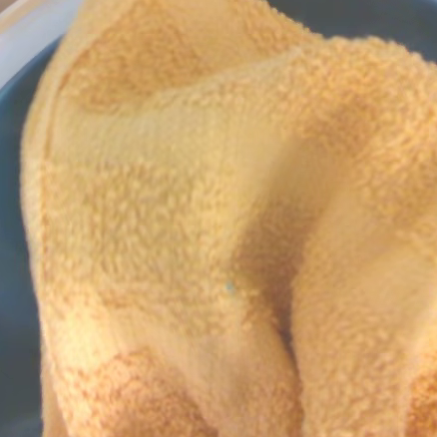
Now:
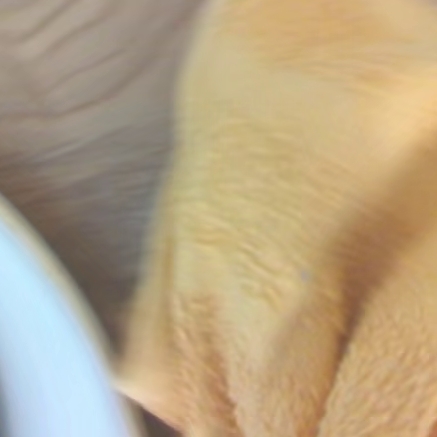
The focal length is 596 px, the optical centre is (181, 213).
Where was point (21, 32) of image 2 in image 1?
out of view
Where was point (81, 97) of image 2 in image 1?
out of view
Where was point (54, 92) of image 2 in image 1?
out of view
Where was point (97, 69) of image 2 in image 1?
out of view
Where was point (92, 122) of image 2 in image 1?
out of view
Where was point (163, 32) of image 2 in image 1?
out of view
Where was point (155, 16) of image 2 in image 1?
out of view
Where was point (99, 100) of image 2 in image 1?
out of view
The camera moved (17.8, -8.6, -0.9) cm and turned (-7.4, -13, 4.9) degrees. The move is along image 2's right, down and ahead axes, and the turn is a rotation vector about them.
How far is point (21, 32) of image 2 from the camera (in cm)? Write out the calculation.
In image 1: out of view, so can't triangulate
Estimated depth ≈ 17.2 cm
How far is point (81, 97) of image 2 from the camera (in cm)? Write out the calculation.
In image 1: out of view, so can't triangulate
Estimated depth ≈ 17.1 cm
